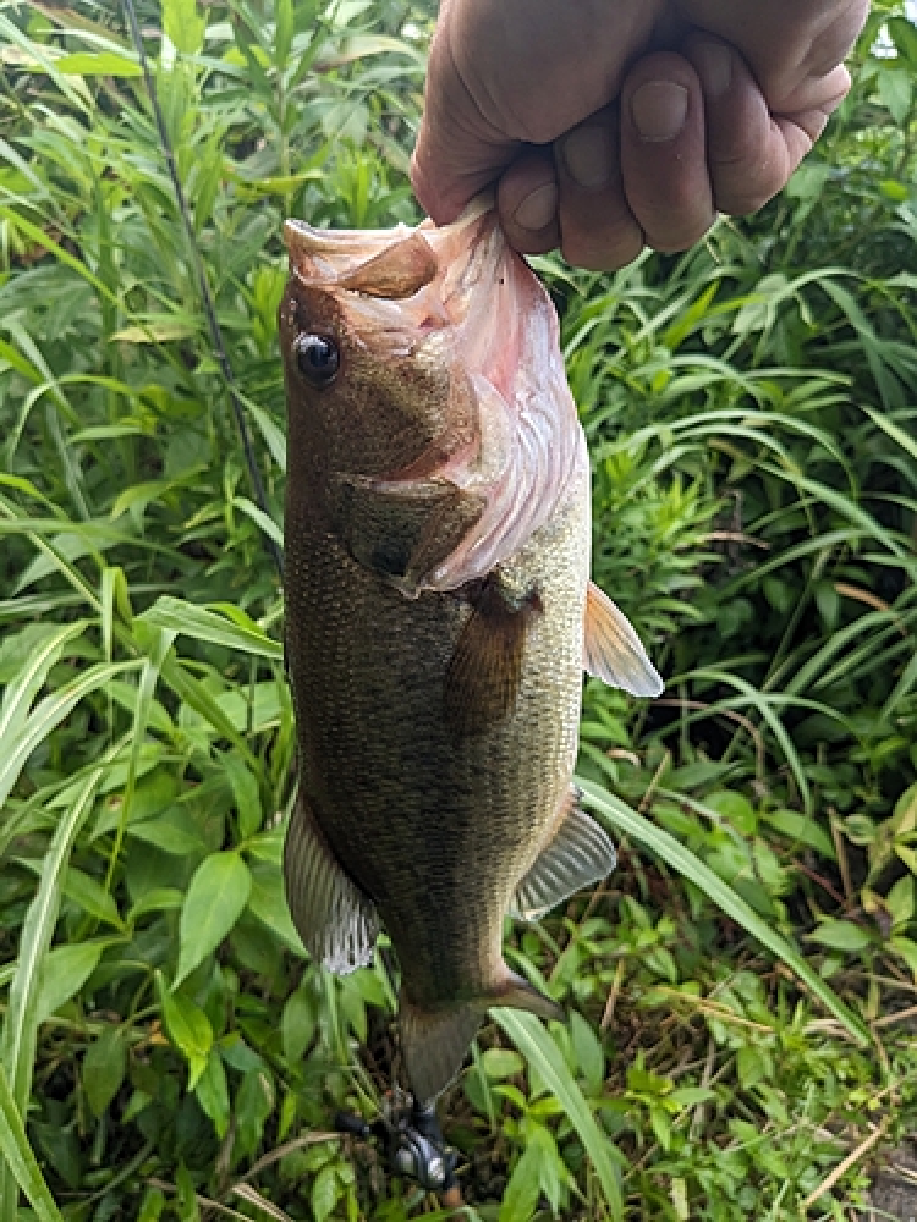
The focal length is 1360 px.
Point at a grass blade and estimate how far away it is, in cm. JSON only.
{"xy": [720, 898], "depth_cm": 66.3}
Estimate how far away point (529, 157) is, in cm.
47.1
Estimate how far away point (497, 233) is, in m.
0.48
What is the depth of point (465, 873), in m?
0.53
